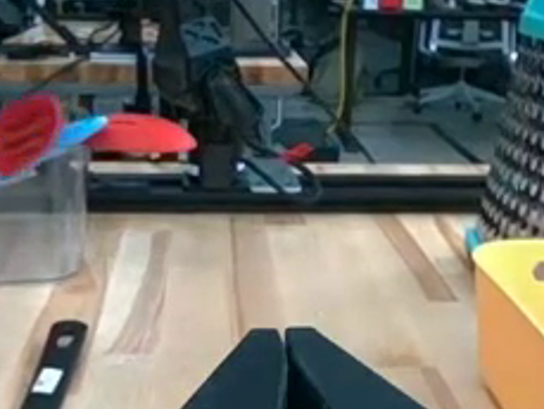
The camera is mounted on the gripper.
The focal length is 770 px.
Compare the depth of pixel 119,74 and pixel 502,153. Which is farther? pixel 119,74
Camera-wise, pixel 291,391 or pixel 331,219, which is closer? pixel 291,391
Compute the depth of pixel 84,65 in camera coordinates. 159.3 cm
Quick one: depth of pixel 483,236? 63.4 cm
What's the z-distance of pixel 542,105 from the camera? 55.9 cm
